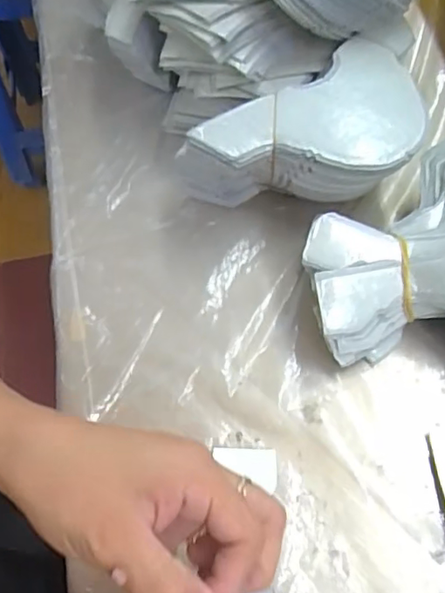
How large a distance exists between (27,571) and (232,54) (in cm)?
36.3

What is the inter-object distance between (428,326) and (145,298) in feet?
0.631

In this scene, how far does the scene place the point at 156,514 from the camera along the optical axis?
0.213m

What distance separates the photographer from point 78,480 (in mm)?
211

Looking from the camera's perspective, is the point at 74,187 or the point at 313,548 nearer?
the point at 313,548

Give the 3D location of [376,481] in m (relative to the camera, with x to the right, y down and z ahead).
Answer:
(0.091, 0.110, 0.313)

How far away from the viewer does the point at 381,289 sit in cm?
32.8

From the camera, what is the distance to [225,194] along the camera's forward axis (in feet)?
1.315

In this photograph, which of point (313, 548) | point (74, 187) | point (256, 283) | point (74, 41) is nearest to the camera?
point (313, 548)

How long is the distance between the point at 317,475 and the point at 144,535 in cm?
15.0

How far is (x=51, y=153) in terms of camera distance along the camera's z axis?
1.526ft

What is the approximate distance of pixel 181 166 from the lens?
1.304 feet

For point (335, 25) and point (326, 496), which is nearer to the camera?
point (326, 496)

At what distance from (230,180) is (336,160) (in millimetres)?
70

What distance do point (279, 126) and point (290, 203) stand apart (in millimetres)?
80

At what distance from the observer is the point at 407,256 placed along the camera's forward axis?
33.0 centimetres

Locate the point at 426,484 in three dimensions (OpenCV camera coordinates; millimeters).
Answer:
(121, 111, 311)

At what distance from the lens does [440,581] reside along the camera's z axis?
280mm

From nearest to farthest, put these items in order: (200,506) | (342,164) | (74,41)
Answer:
(200,506) → (342,164) → (74,41)

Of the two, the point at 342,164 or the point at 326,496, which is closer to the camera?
the point at 326,496

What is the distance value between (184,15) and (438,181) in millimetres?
195

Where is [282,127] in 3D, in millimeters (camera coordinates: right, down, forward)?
(38, -102, 358)

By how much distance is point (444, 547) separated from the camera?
0.950 ft
